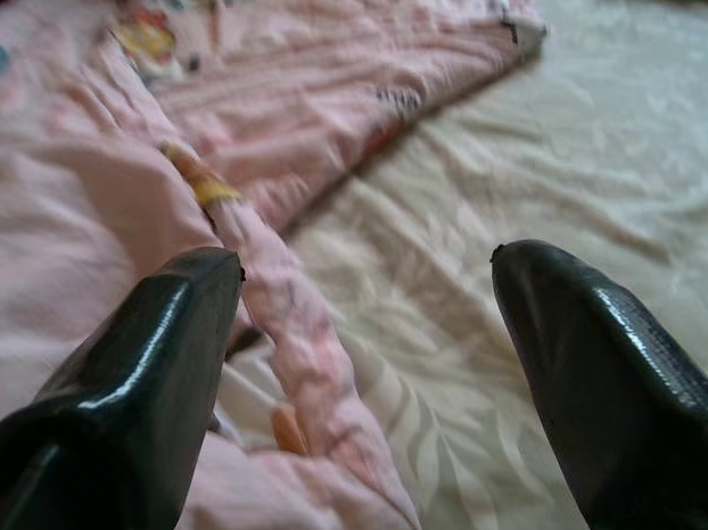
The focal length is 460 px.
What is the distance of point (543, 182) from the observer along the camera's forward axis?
1.343ft

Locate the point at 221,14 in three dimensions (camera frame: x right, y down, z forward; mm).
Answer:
(-174, -327, 584)

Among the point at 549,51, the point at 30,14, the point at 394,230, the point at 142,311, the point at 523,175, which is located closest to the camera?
the point at 142,311

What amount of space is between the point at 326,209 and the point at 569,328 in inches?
11.54

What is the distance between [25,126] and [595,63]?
0.655 m

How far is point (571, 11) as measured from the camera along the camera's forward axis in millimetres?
757

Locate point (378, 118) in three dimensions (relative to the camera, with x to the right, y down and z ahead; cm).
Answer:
(2.0, -12.5, 38.6)

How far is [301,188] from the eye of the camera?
0.338m

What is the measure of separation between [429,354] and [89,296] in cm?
18.5

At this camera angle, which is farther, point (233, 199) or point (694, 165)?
point (694, 165)

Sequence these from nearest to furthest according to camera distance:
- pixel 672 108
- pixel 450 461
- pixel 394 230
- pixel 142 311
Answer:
pixel 142 311 → pixel 450 461 → pixel 394 230 → pixel 672 108

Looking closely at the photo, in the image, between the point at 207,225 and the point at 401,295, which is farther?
the point at 401,295

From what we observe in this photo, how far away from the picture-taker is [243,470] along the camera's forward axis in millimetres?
183

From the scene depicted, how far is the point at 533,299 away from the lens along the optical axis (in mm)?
86

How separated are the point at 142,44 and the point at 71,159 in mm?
328

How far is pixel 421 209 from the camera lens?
0.366m

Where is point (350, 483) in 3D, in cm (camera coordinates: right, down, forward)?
(-0.2, 9.5, 19.7)

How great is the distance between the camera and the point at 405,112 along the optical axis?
1.369 feet

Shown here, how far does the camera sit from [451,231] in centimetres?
35.2

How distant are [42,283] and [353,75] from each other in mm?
315

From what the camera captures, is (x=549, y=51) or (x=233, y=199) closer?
(x=233, y=199)

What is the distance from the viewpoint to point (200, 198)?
0.850 feet

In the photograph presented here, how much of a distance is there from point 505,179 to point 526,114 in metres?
0.137
